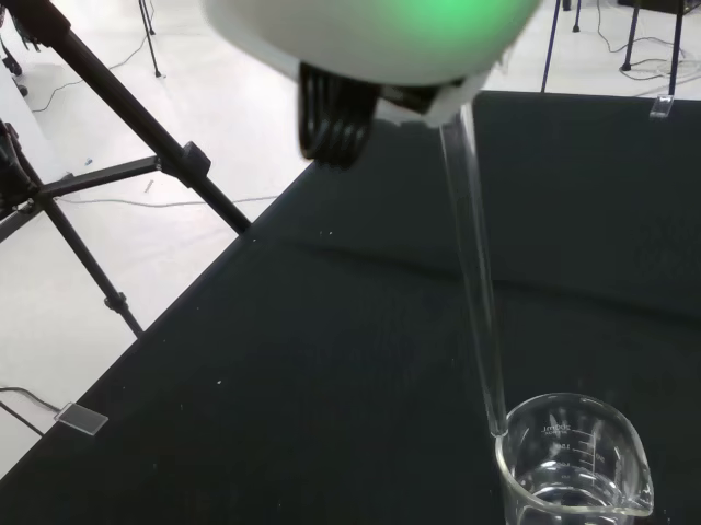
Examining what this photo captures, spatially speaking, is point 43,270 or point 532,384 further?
point 43,270

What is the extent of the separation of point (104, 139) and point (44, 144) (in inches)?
9.43

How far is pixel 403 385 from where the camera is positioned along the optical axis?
49.8 cm

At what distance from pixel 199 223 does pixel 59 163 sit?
2.753 feet

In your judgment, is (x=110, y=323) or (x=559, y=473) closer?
(x=559, y=473)

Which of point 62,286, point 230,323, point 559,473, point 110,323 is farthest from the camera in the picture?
point 62,286

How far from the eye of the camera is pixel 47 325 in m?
1.875

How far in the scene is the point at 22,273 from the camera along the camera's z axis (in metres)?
2.100

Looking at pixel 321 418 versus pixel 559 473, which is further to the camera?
pixel 321 418

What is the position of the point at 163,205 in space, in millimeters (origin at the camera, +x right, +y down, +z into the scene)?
(-614, -190, 2170)

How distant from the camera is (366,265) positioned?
616 mm

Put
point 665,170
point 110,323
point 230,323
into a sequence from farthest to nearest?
point 110,323
point 665,170
point 230,323

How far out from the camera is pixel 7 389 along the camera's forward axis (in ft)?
5.593

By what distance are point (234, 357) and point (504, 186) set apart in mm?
316

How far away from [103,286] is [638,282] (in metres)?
0.876

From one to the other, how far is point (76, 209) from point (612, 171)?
6.561 feet

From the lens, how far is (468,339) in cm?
52.2

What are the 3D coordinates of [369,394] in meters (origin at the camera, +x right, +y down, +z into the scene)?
(0.012, 0.098, 0.498)

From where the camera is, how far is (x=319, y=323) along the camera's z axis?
22.33 inches

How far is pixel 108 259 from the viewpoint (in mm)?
1989

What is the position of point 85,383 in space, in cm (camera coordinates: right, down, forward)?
(-66.2, 29.8, 167.0)

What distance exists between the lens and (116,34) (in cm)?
373.7

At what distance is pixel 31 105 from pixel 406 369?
3.112m
